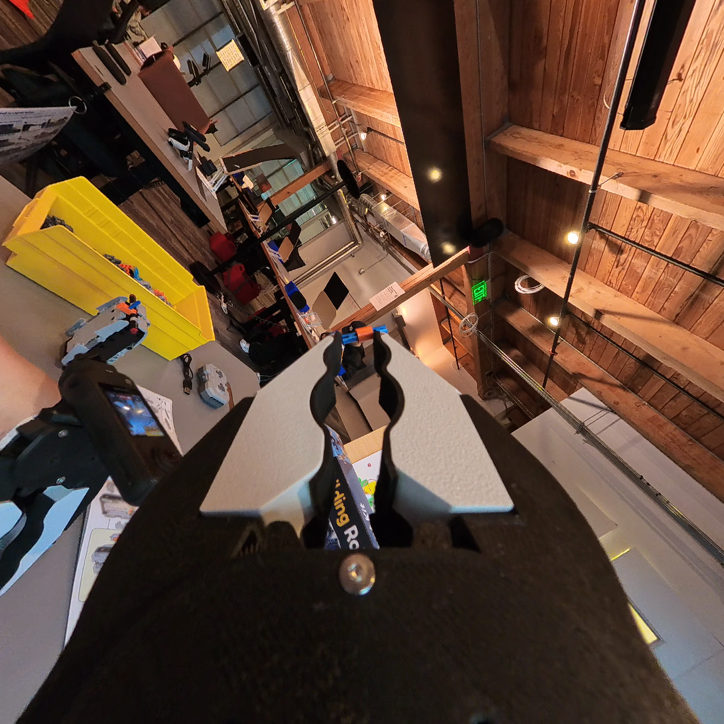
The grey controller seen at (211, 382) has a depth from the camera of 66 cm.
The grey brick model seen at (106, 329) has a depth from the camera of 39 cm.
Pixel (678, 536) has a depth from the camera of 327 cm.
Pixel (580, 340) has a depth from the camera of 390 cm.
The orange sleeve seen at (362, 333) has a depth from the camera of 15 cm.
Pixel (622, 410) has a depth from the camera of 354 cm.
